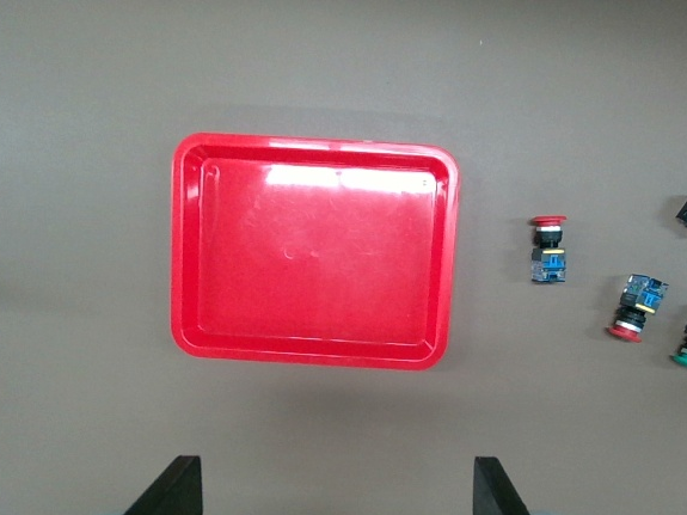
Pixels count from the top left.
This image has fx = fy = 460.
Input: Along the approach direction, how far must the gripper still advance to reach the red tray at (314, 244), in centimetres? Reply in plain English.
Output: Depth-wise, along the approach, the red tray at (314, 244) lies in front of the fingers by 41.3cm.
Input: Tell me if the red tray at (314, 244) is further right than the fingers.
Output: nope
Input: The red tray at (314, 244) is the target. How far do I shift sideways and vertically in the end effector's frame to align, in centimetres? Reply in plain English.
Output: To line the gripper up with the red tray at (314, 244) in its own frame, it should move 5.6cm to the left and 8.5cm up.
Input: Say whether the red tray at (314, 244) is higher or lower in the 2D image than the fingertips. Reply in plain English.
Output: In the 2D image, the red tray at (314, 244) appears higher than the fingertips.
